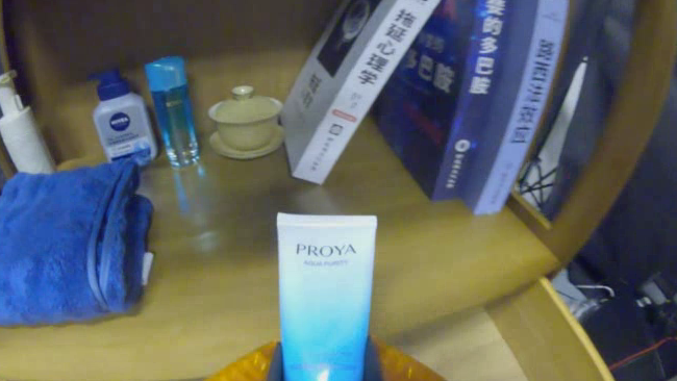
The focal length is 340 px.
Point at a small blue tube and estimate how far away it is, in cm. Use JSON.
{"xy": [326, 244], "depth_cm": 12.1}
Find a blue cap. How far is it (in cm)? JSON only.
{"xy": [165, 70], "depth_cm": 27.1}
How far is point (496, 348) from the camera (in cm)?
31.0
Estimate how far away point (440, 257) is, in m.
0.268
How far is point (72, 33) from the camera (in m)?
0.252
